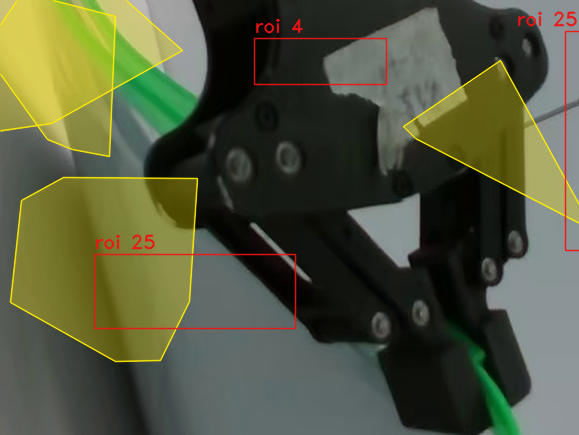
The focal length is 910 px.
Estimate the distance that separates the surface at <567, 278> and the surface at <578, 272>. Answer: 0.7 cm.
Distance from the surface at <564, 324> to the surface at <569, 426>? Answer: 5.7 cm.
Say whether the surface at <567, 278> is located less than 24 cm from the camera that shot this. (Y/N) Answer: N.
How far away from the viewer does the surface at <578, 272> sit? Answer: 53.4 cm.
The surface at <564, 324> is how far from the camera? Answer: 52.4 cm.
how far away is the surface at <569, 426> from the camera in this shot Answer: 50.0 cm.
